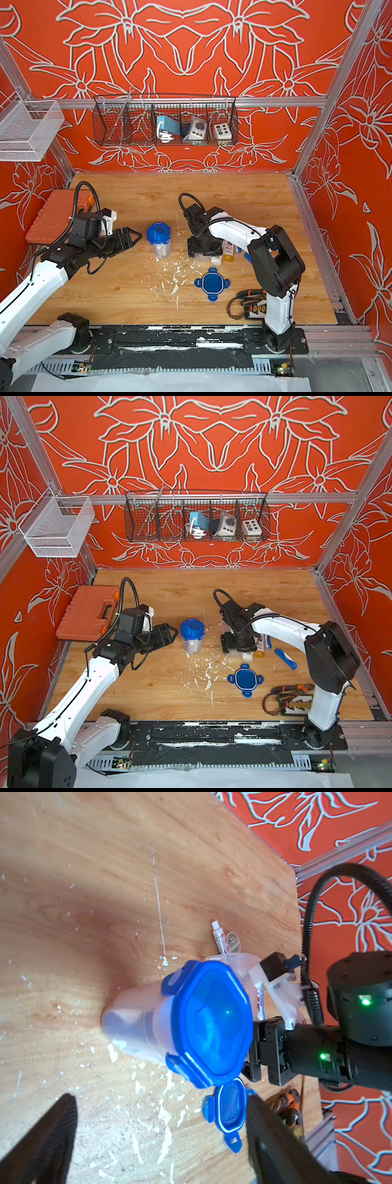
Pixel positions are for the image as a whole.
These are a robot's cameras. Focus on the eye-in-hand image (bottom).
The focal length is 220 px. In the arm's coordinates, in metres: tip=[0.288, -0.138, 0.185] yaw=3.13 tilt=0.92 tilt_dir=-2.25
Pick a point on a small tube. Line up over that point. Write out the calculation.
Small tube: at (218, 938)
Going straight down, the gripper lands at: (61, 1063)
Offset right in the image ≈ 0.235 m
Offset up in the image ≈ 0.180 m
Image right, in the arm's axes = (cos(yaw), sin(yaw)) = (cos(3.13), sin(3.13)) = (-1.000, 0.012)
Image up, in the arm's axes = (-sin(yaw), cos(yaw)) = (-0.012, -1.000)
Move = offset right × image right + offset up × image up = 0.235 × (-1.000, 0.012) + 0.180 × (-0.012, -1.000) = (-0.237, -0.177) m
Goal = tip + move = (0.288, -0.138) + (-0.237, -0.177) = (0.051, -0.315) m
Distance to move = √((-0.237)² + (-0.177)²) = 0.296 m
Lined up already (within 0.02 m)? 0.296 ≥ 0.02, so no
